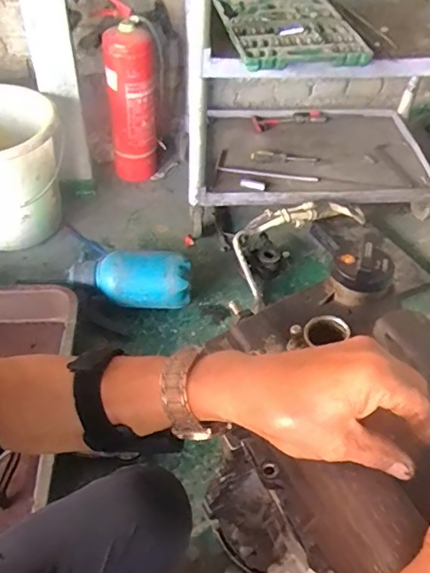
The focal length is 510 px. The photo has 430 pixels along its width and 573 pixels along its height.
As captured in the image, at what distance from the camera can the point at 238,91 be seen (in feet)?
5.286

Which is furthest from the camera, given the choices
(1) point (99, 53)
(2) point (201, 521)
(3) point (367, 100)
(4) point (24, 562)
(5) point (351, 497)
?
(3) point (367, 100)

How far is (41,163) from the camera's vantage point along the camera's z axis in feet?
3.849

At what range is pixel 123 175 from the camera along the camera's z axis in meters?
1.543

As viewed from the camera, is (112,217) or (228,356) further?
(112,217)

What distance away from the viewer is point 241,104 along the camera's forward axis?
1.648m

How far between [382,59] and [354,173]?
35.6 centimetres

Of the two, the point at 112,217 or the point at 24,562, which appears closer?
the point at 24,562

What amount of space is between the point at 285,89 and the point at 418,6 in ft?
1.452

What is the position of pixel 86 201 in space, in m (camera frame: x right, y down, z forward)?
(-0.366, -0.240, 1.466)

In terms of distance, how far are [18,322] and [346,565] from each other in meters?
0.947

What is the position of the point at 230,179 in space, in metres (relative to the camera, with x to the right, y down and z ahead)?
(0.039, -0.278, 1.370)

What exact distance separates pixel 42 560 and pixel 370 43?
1.125 metres

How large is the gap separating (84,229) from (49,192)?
0.670ft

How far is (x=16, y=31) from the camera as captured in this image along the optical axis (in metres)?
1.307

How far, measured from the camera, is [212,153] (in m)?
1.434

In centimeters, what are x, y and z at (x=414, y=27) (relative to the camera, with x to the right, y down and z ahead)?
(47.6, -61.6, 130.0)

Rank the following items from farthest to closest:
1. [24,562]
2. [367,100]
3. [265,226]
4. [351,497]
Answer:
[367,100], [265,226], [24,562], [351,497]

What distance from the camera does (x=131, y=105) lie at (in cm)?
141.0

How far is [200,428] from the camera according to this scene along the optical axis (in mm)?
331

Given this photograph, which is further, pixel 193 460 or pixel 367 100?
pixel 367 100

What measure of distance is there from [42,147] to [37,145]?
1.3cm

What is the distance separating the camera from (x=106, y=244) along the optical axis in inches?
54.46
